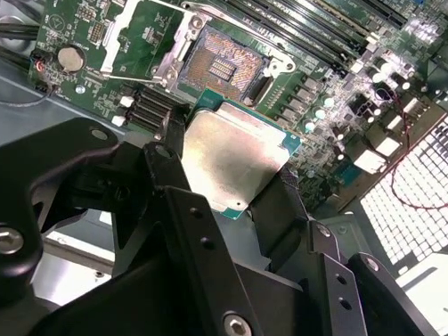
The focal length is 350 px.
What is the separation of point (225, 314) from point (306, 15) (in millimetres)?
257

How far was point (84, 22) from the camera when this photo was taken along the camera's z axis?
0.883ft

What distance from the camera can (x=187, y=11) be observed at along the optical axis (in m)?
0.261

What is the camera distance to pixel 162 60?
0.276 meters

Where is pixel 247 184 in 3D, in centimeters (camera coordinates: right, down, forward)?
(1.0, 0.7, 15.4)

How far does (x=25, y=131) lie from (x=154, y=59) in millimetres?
115

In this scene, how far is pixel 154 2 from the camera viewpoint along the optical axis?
0.263 metres

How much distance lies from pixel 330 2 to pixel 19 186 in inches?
10.28

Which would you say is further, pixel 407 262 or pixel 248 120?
pixel 407 262

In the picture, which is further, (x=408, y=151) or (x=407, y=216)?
(x=408, y=151)

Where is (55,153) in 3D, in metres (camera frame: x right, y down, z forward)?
(-0.043, -0.004, 0.087)

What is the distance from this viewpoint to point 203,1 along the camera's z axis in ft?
0.863

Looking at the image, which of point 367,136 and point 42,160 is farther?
point 367,136

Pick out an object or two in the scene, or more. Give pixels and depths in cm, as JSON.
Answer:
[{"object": "cpu cover", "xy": [115, 35], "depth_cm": 22.4}, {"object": "green circuit board", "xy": [69, 10], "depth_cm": 26.3}]

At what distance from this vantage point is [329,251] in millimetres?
112

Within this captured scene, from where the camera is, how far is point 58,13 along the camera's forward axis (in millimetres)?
265

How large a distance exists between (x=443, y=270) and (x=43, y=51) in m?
0.335

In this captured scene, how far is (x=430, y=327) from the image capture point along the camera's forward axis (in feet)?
0.315
